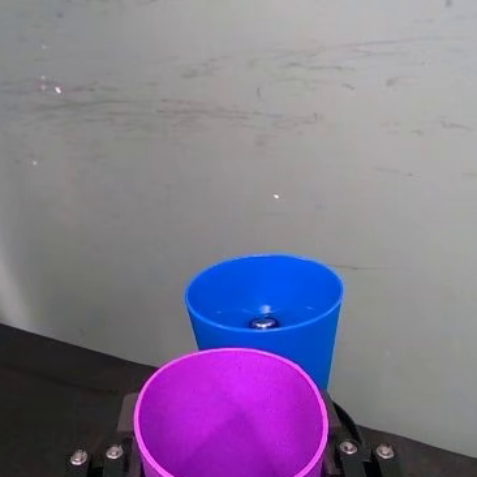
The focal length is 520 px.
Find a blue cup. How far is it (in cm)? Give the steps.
Location: (275, 303)
Edges: (190, 283), (336, 330)
Size in the image = √((336 − 190)² + (330 − 283)²) = 153 px
Real size ≈ 6.2 cm
Distance = focal length × real size / size in the image = 520 × 6.2 / 153 = 21.1 cm
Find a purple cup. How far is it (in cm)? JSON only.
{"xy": [232, 422], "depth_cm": 16.1}
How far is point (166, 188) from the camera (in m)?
0.731
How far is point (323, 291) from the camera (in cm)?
21.6
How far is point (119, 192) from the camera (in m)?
0.777
